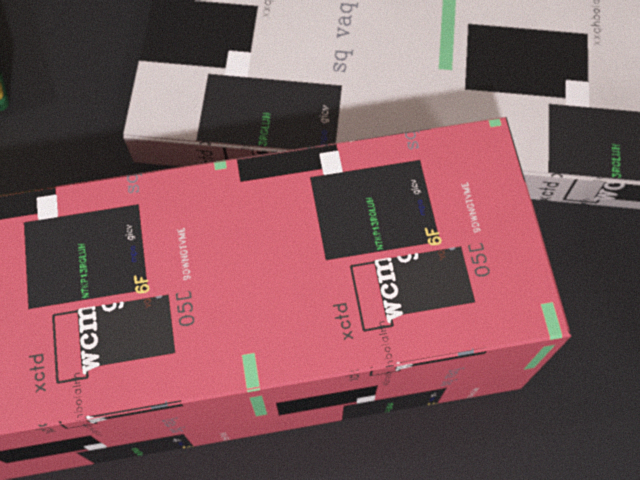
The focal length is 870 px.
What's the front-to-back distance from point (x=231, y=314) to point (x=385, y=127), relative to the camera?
7.9 cm
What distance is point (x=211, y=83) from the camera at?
33.9 cm
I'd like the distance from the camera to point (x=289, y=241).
26.1 cm
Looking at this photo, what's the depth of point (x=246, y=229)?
26.3 cm
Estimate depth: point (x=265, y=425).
29.5 cm
